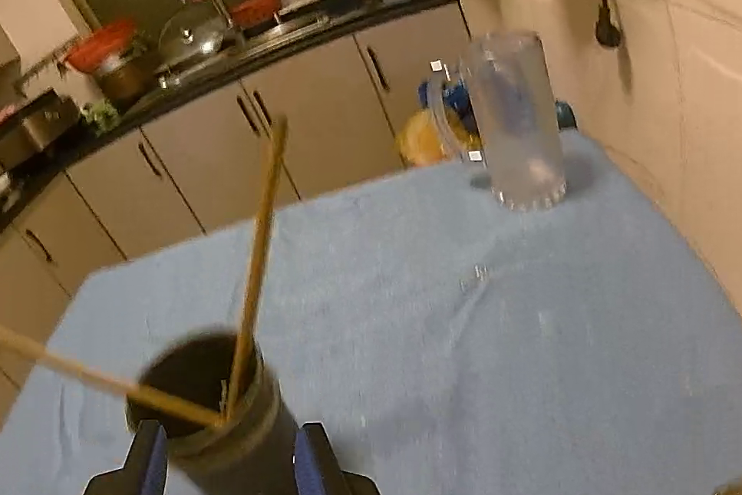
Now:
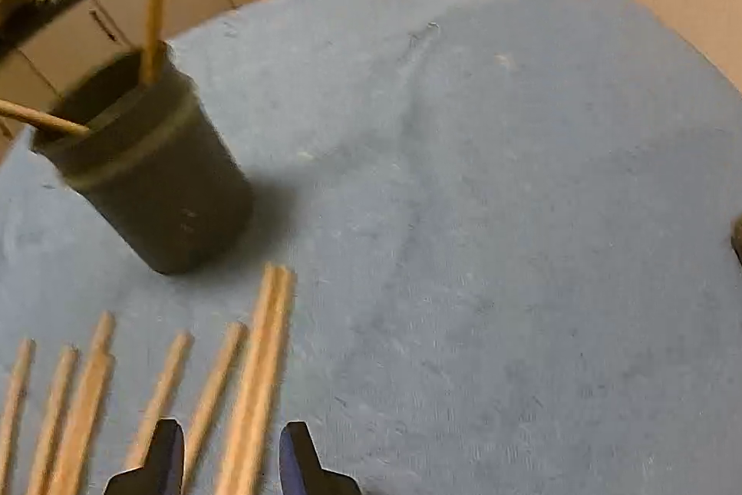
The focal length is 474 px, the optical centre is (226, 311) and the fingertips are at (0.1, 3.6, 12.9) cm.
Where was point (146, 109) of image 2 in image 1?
[246, 423]
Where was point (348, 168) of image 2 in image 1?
[400, 442]
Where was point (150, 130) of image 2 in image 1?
[245, 433]
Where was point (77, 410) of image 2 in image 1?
out of view
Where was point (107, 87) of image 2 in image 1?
[192, 359]
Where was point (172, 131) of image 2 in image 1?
[262, 433]
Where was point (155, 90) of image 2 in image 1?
[254, 404]
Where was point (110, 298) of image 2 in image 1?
out of view
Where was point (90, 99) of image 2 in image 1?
[176, 367]
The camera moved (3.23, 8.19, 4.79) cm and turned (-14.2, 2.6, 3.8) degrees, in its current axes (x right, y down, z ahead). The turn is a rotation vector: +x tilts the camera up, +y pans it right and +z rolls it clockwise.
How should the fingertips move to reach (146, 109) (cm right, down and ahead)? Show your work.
In image 1: (246, 423)
Lens distortion: too large to triangulate
Depth ≈ 18.3 cm
Right of the camera ≈ -3.3 cm
Down from the camera ≈ -8.5 cm
Offset = (right, down, depth) − fingertips = (-3.3, -8.5, 18.3) − (0.1, 3.6, 12.9) = (-3.4, -12.1, 5.4) cm
Between the fingers? no
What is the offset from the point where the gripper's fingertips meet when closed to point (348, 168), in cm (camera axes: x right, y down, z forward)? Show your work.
In image 1: (400, 442)
Lens distortion: too large to triangulate
Depth ≈ 23.8 cm
Right of the camera ≈ 6.5 cm
Down from the camera ≈ -7.6 cm
Offset = (right, down, depth) − fingertips = (6.5, -7.6, 23.8) − (0.1, 3.6, 12.9) = (6.4, -11.2, 10.9) cm
Between the fingers? no
